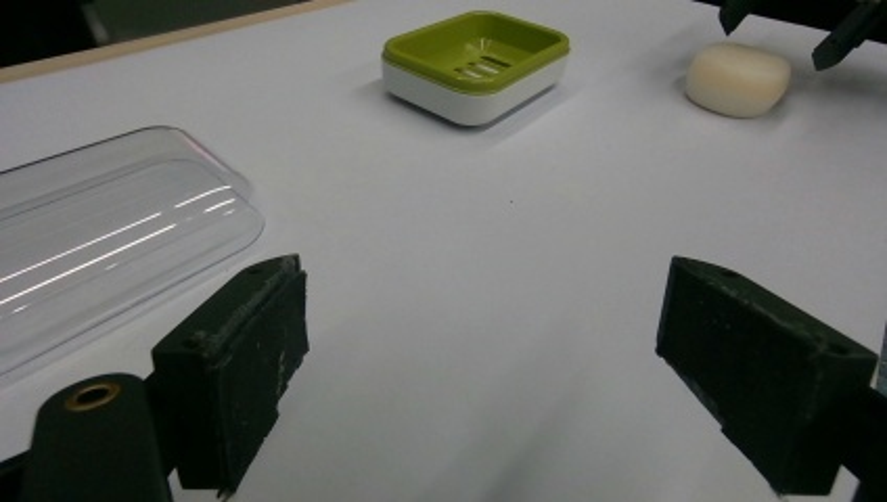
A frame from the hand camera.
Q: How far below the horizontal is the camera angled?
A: 45 degrees
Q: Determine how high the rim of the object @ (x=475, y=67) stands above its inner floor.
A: 1.0 in
